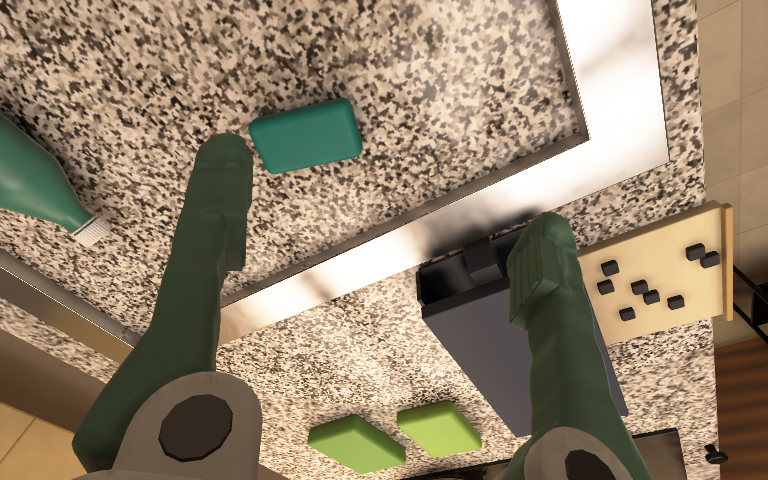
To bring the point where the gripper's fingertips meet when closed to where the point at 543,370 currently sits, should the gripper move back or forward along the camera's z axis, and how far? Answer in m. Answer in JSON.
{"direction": "back", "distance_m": 0.044}

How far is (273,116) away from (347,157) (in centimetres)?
7.3

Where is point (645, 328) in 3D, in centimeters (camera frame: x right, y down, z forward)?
(35.4, 12.0, 48.4)

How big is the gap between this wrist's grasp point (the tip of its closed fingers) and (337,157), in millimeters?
206

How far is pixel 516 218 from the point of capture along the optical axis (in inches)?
14.53

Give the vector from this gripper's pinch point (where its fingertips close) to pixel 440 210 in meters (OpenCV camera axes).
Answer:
(0.055, -0.018, 0.230)

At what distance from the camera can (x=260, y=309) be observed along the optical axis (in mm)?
467

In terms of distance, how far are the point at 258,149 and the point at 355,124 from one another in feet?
0.30

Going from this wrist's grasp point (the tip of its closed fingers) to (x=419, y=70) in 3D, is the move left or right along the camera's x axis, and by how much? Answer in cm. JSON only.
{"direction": "right", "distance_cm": 2.7}

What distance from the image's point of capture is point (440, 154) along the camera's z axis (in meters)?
0.35

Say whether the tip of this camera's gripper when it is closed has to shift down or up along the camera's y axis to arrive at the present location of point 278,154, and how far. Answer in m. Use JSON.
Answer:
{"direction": "up", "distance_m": 0.065}

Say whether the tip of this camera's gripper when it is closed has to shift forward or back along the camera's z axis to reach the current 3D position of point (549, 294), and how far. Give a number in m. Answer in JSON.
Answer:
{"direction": "back", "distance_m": 0.030}

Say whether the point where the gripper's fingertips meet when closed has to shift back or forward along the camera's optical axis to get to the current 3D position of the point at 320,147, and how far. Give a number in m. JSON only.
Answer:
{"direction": "forward", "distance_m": 0.185}

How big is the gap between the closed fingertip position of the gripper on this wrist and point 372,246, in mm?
263

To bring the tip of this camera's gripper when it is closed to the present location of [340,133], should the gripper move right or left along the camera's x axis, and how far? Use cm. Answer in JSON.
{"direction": "left", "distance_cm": 4.1}

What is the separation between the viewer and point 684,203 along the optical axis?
1.234 feet

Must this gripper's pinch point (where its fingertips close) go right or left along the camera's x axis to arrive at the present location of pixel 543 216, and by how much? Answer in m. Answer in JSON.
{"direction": "right", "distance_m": 0.054}

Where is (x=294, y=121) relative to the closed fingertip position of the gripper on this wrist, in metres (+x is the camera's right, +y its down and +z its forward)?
(-0.080, -0.089, 0.172)

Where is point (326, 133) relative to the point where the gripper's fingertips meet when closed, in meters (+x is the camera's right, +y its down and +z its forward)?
(-0.053, -0.080, 0.177)

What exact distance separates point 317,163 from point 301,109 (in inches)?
1.90
